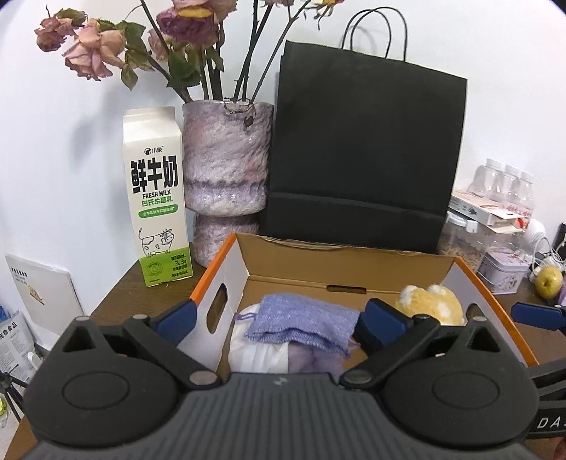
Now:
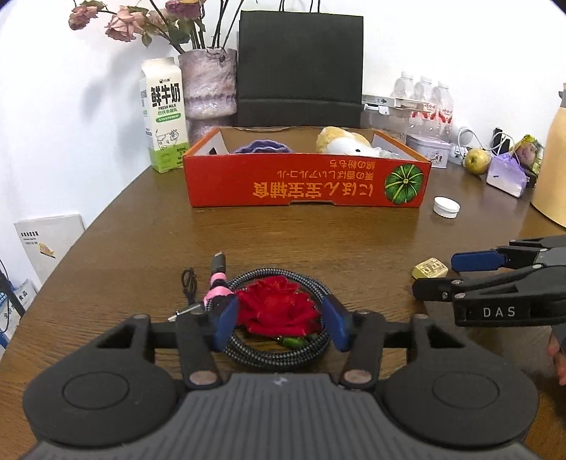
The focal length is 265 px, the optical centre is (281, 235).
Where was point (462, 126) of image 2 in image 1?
[538, 232]
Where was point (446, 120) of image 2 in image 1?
[524, 226]
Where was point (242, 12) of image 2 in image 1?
[288, 44]
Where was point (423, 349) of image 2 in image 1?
on the gripper
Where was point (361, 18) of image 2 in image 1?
[464, 80]
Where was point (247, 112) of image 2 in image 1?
[280, 214]
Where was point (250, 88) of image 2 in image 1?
[289, 176]
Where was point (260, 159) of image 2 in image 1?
hidden
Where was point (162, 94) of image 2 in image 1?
[148, 173]
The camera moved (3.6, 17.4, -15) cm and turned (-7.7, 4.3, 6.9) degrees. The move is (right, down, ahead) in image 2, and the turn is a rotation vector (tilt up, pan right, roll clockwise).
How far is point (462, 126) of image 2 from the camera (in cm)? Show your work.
Match in image 1: (538, 232)
Lens distortion: too large to triangulate
Depth by eye ≈ 56.0 cm
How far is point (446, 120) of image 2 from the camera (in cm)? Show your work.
Match in image 1: (524, 226)
Lens distortion: too large to triangulate
Depth by eye ≈ 56.0 cm
